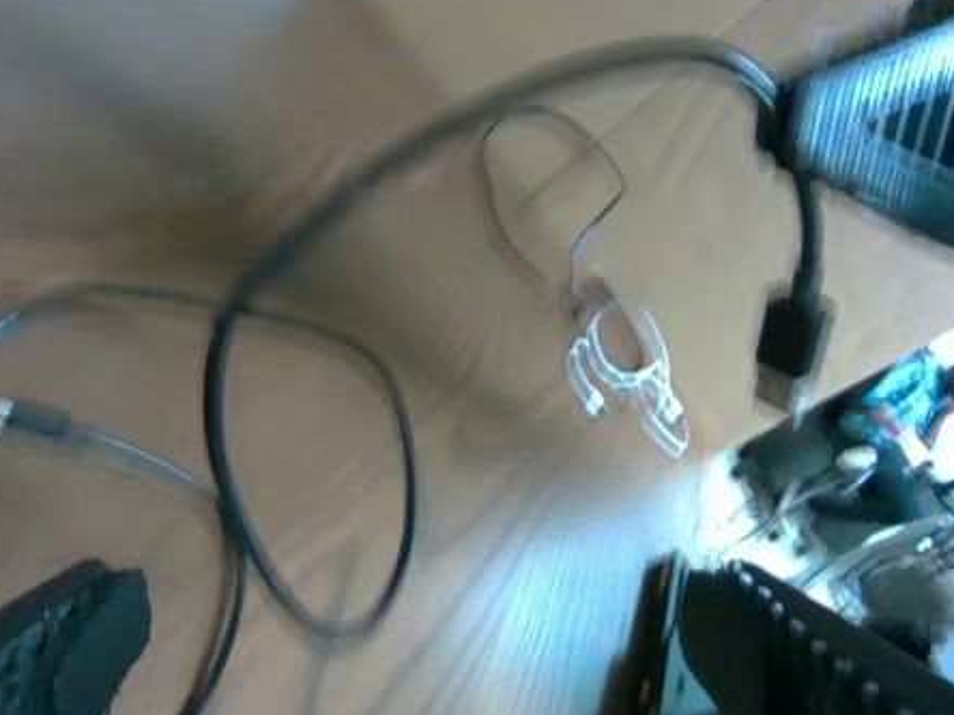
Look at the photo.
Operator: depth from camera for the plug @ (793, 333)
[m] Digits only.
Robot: 0.159
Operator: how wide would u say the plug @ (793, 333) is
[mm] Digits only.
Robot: 14
